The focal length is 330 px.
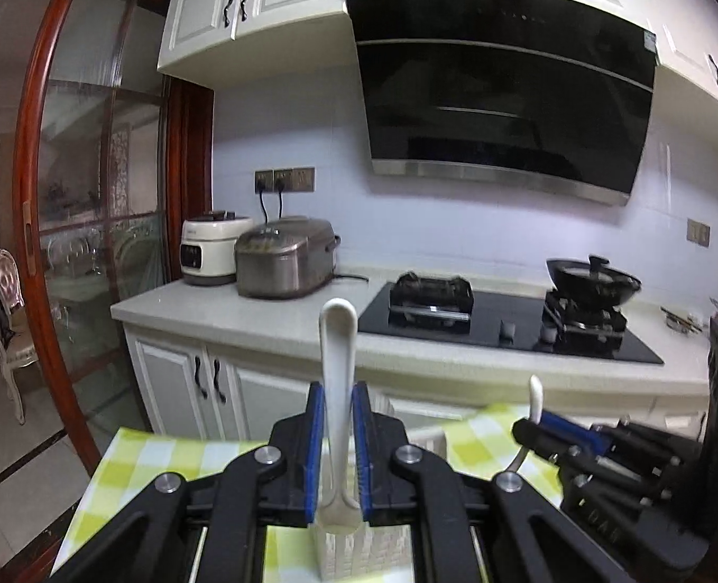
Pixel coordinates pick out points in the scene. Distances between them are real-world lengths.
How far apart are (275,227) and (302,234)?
0.292 ft

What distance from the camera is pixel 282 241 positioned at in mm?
863

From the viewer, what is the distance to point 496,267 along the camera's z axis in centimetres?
108.9

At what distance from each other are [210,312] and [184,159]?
0.83m

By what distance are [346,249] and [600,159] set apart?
3.164 ft

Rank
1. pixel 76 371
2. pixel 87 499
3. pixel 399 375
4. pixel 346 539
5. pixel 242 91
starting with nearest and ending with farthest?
pixel 346 539, pixel 87 499, pixel 399 375, pixel 76 371, pixel 242 91

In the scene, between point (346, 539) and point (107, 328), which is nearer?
point (346, 539)

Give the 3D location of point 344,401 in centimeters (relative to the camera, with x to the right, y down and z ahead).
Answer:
(-0.6, 4.4, 12.5)

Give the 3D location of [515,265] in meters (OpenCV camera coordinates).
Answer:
(0.558, -0.098, 1.068)

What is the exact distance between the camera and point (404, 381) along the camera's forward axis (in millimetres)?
639

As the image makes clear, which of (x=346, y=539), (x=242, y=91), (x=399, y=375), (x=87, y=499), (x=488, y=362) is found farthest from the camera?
(x=242, y=91)

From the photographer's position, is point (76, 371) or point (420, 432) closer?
point (420, 432)

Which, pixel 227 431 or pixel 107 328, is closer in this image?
pixel 227 431

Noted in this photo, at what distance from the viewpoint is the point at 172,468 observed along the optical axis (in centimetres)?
38.1

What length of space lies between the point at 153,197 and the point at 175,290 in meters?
0.48

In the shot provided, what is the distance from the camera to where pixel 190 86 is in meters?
1.10

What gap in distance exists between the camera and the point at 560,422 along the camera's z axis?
168 mm

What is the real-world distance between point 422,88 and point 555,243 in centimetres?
68.7

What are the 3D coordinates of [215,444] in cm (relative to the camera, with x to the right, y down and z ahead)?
(-23.1, 24.6, 45.2)

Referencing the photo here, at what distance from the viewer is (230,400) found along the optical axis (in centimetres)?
79.0

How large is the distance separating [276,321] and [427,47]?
2.720 ft

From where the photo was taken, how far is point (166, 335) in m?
0.79

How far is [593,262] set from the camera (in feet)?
2.43
